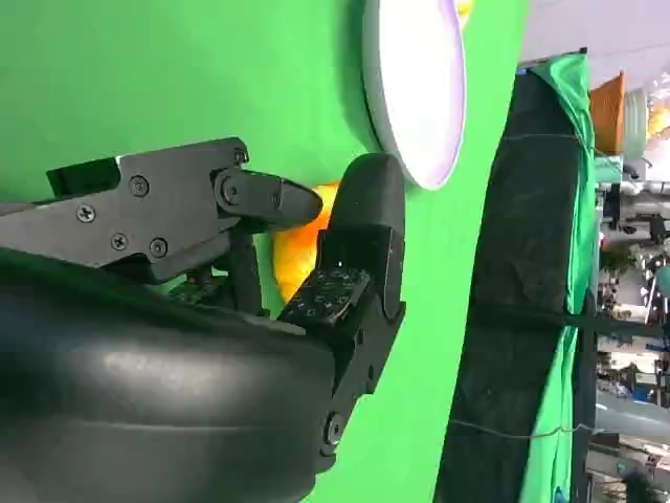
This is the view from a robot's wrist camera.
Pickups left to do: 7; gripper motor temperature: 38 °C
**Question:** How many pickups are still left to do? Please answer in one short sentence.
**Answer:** There are 7 pickups left to do.

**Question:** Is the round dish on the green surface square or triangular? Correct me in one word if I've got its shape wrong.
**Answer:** Round

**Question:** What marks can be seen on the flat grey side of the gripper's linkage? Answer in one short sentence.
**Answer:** It is dotted with several round screw heads.

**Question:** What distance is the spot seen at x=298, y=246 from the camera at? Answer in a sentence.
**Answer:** It's roughly 0.193 metres from the lens.

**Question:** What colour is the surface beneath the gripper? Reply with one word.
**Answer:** Green

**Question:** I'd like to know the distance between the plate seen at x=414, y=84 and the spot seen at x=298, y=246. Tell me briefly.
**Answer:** Looks like 0.196 metres.

